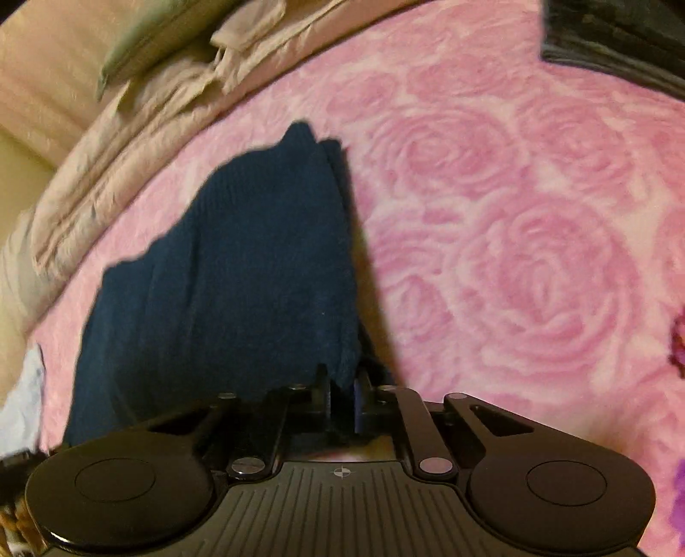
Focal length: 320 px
Q1. Can you tell how far the point at 96,259 is from the camera (centimetres)? Leave out the unit.
A1. 56.8

Q2. depth of the point at 360,216
Give it in centimetres. Leave out the unit.
A2. 23.6

Q3. Out of the point at 459,325 and the point at 174,115, which is closer in?
A3. point at 459,325

Q4. What distance separates the point at 339,232 from the point at 96,259 (centimetres)? Leave out the unit.
A4. 66.0

Q5. What is the distance between the point at 174,115 and the point at 451,282, measured point to point (centimetres)? Leave out the unit.
A5. 56.2

